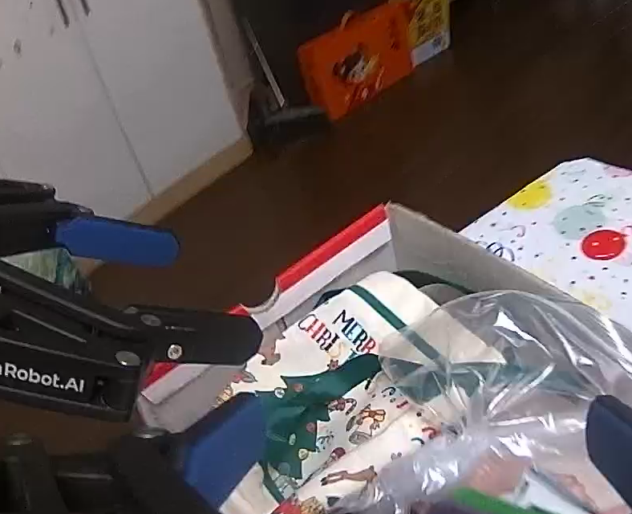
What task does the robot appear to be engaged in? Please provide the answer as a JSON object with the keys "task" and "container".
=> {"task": "packing or unpacking items", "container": "open box"}
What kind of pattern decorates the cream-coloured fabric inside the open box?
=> The fabric bears a Christmas-themed pattern that includes a green tree and festive lettering.
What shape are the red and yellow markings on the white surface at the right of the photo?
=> The red and yellow markings are round.
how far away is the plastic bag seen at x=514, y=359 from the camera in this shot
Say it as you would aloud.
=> Thirty centimetres
